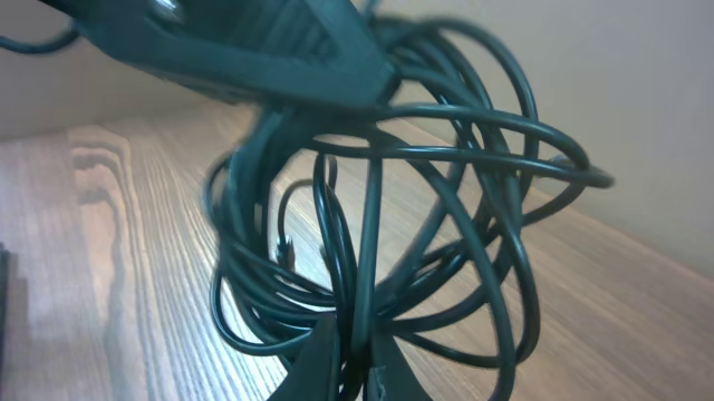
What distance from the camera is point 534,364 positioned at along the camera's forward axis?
369mm

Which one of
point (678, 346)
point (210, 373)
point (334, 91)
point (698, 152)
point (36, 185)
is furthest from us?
point (36, 185)

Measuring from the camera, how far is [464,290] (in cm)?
44.1

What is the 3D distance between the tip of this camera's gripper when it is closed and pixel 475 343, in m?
0.343

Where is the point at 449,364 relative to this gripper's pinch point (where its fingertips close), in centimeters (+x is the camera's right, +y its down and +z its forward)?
(9.8, 13.3, 27.1)

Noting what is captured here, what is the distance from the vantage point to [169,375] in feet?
1.146

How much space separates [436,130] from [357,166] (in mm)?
220

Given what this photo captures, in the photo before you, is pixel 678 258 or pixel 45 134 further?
pixel 45 134

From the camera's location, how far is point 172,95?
86.0 centimetres

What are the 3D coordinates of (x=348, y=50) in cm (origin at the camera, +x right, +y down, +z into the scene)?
(-0.1, -3.8, 9.2)

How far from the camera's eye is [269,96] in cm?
9.8

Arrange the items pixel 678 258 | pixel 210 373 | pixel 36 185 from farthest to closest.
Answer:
pixel 36 185, pixel 678 258, pixel 210 373

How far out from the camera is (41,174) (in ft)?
2.070

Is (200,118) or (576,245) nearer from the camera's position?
(576,245)

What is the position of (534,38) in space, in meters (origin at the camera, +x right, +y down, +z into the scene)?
(0.287, -0.256, 0.567)

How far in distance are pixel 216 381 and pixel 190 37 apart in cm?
34.4

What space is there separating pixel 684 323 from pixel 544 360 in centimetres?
19.1

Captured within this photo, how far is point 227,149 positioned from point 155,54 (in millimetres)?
655

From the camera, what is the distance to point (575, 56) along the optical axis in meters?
0.530

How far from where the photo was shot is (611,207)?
560 mm

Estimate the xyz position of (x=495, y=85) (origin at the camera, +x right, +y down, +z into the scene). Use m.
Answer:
(0.257, -0.207, 0.649)

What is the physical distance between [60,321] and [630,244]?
744 mm

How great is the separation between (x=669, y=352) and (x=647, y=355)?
0.091 feet

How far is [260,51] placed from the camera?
96mm

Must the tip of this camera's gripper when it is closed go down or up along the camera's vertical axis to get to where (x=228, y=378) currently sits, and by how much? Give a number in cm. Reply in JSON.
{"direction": "down", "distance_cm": 13.9}

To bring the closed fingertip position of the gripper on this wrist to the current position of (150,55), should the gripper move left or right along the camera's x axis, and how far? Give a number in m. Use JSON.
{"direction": "left", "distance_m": 0.055}

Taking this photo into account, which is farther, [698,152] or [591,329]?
[698,152]
